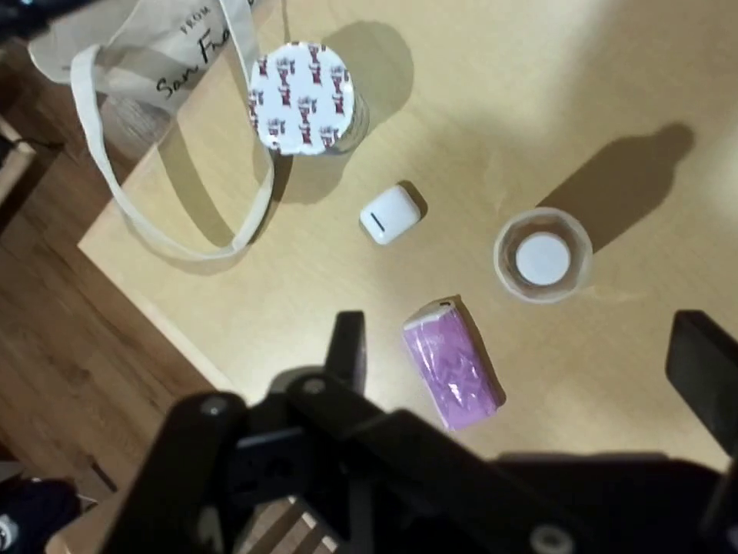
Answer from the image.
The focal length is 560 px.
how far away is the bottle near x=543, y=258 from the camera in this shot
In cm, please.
33.2 cm
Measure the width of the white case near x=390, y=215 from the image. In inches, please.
2.0 in
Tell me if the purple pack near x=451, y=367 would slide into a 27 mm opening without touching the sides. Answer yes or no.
no
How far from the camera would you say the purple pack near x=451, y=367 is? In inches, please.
21.1 in
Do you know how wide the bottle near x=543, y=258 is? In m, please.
0.065 m
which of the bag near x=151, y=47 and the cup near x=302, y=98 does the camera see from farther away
the bag
